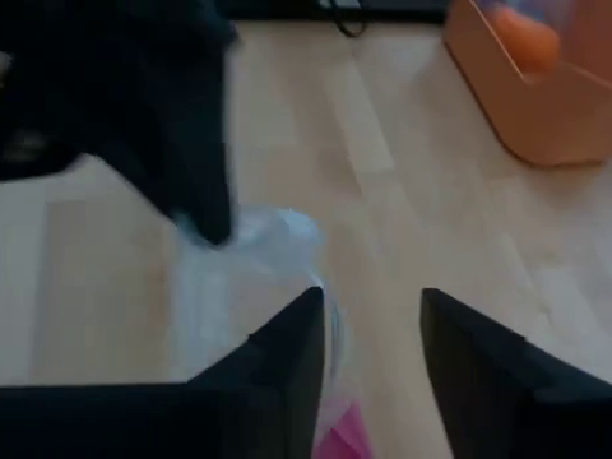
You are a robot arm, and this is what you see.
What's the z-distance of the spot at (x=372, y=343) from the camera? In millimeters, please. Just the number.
308
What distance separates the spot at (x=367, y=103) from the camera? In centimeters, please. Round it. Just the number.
44
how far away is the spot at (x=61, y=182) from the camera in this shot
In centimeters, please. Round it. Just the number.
35
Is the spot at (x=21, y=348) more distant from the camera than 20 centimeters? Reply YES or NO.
YES
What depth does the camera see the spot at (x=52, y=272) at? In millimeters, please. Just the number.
311
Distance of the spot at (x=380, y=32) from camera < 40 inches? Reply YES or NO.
YES
